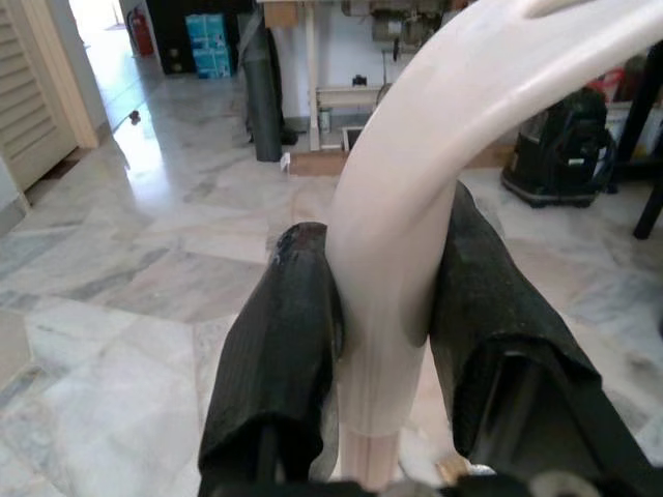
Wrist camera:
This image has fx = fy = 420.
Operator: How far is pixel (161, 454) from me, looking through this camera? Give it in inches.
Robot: Estimated at 32.7 inches.
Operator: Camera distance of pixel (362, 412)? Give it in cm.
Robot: Maybe 10.1 centimetres.
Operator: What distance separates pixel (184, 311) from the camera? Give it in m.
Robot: The depth is 1.160 metres.
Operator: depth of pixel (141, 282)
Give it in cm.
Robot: It's about 127.6 centimetres away.
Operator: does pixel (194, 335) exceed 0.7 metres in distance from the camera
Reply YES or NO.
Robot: YES.
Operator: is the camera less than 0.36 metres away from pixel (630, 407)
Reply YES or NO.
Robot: NO.
